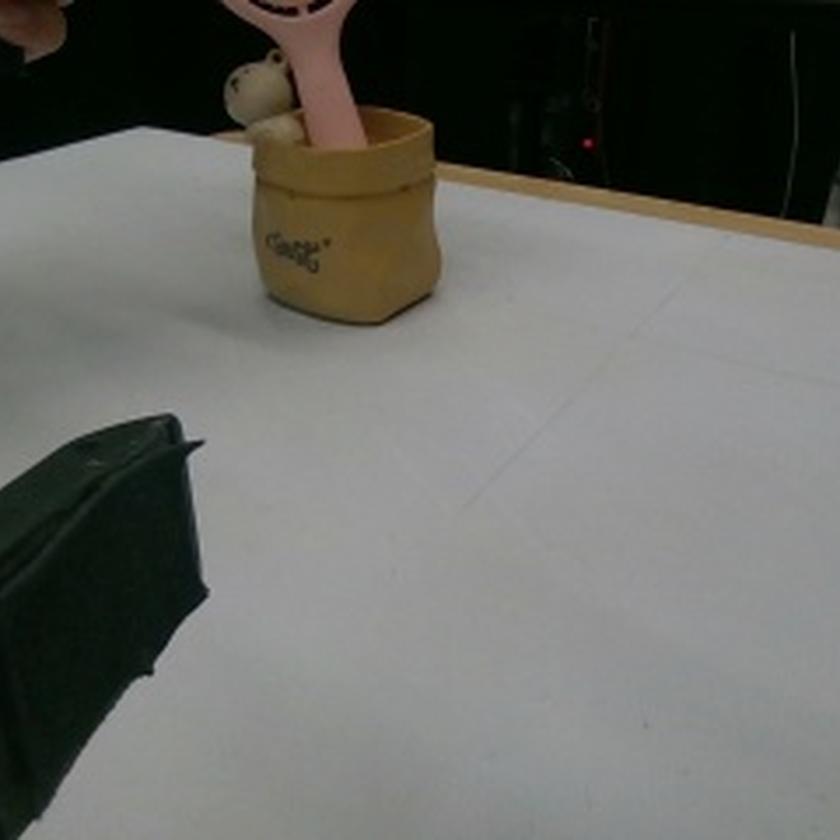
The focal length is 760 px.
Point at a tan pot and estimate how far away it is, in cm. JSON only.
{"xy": [341, 211], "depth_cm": 30.3}
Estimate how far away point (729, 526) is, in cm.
22.3
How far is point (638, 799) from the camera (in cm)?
15.5
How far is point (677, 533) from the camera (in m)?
0.222
